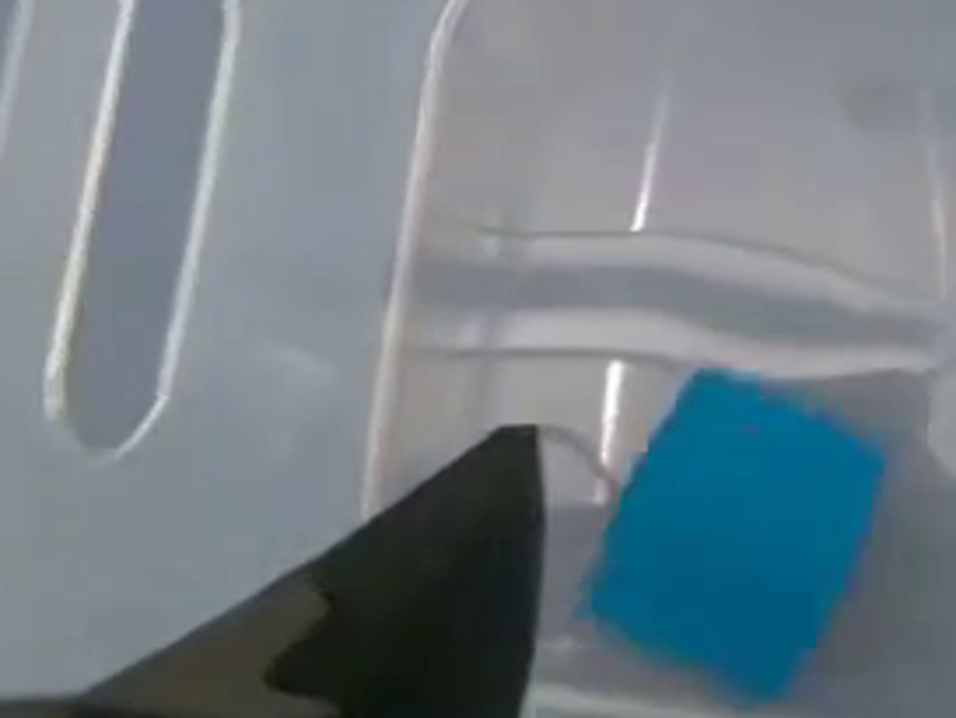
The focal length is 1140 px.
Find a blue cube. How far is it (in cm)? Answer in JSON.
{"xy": [733, 530], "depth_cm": 15.4}
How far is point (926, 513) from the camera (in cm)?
16.3
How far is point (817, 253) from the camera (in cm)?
17.1
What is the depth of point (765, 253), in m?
0.174
